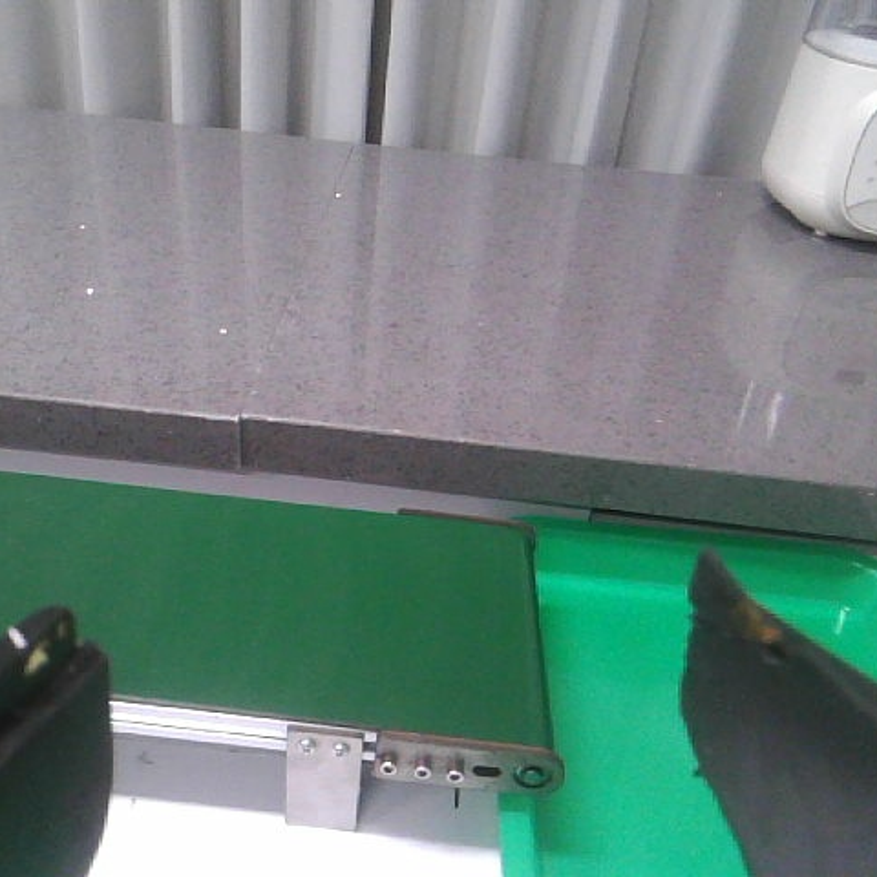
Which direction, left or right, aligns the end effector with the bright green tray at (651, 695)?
right

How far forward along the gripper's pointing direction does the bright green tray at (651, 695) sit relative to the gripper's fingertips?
32.5 cm

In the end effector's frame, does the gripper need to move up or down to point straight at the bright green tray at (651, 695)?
down

